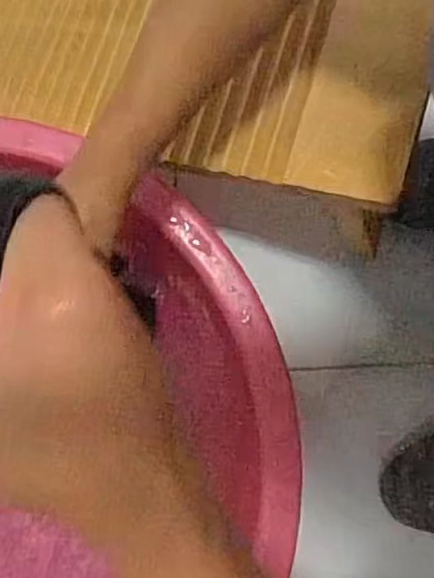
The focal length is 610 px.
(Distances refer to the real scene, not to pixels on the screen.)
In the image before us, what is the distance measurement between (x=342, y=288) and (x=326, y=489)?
0.631 feet

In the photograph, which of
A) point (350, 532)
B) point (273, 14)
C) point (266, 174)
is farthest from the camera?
point (350, 532)

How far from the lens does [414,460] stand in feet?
1.99

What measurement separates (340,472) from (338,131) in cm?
33.5

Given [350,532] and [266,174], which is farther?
[350,532]

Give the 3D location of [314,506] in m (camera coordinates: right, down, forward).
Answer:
(0.089, 0.200, 0.593)

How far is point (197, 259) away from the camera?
0.48 meters

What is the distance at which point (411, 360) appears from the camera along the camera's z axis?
0.62 metres

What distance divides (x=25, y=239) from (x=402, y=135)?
34.2 cm

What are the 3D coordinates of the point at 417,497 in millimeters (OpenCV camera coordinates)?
(185, 192, 598)

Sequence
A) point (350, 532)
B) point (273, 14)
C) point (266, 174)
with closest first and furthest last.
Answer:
point (273, 14) < point (266, 174) < point (350, 532)

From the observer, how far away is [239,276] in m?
0.47

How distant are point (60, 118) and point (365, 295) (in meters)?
0.34

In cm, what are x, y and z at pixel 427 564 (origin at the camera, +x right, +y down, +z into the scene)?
(18.9, 24.8, 59.1)

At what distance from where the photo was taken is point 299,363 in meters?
0.62

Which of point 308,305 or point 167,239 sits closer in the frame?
point 167,239

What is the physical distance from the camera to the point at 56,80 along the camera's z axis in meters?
0.53

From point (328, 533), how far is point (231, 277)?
0.898 ft

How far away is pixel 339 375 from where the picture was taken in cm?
62.2

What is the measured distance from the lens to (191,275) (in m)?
0.48

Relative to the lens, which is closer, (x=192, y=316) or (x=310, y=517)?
(x=192, y=316)

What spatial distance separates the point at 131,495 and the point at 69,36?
482mm

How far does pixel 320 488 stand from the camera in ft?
1.97
